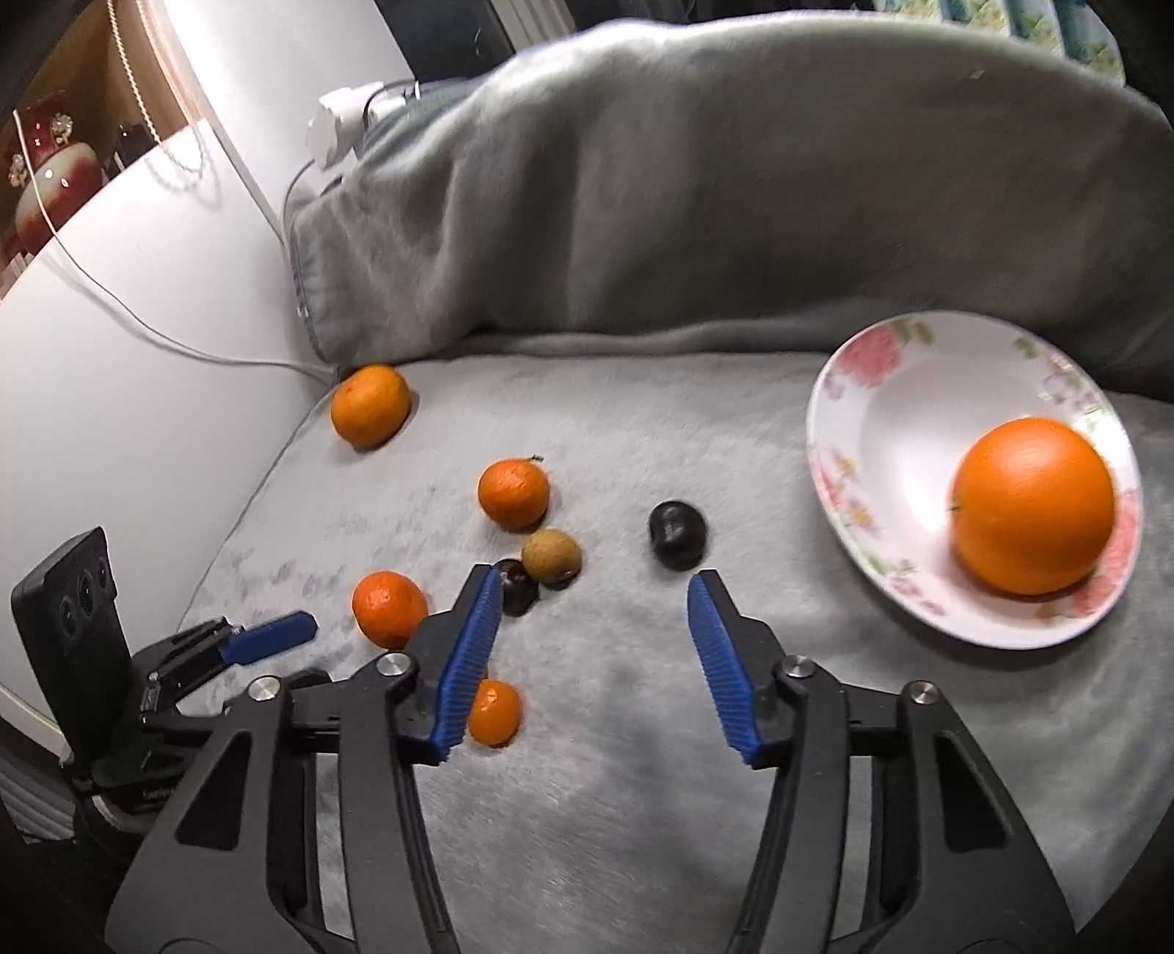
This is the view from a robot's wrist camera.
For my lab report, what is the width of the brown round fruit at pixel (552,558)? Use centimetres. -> Around 2.7 cm.
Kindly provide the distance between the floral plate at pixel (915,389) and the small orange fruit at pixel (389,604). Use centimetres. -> Around 28.0 cm.
